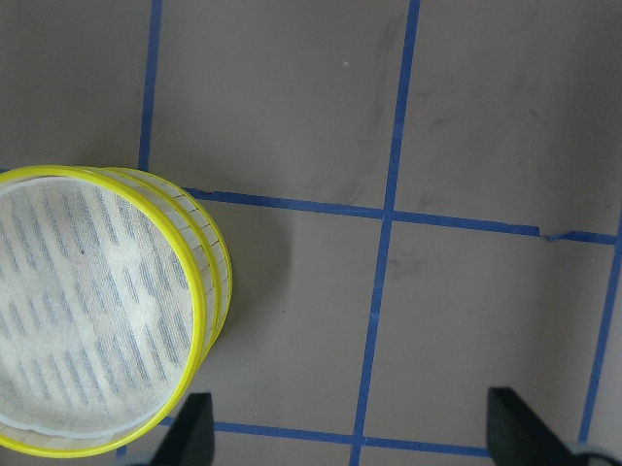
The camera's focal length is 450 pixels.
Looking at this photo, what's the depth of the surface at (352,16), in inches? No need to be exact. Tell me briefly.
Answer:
Along the camera's viewing axis, the surface at (352,16) is 17 in out.
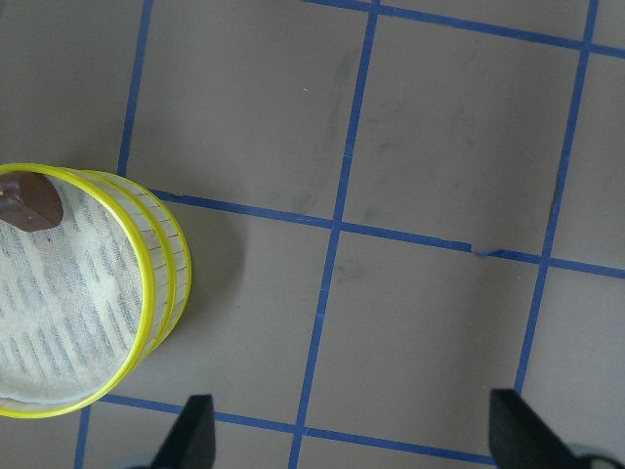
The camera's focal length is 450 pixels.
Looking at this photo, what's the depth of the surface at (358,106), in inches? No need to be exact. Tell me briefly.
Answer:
Along the camera's viewing axis, the surface at (358,106) is 19 in out.
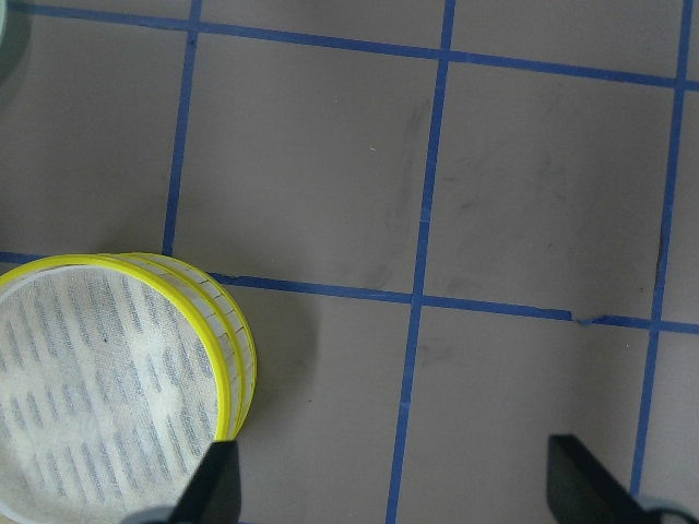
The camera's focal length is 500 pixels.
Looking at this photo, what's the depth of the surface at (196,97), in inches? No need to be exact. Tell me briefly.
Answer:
Along the camera's viewing axis, the surface at (196,97) is 19 in out.
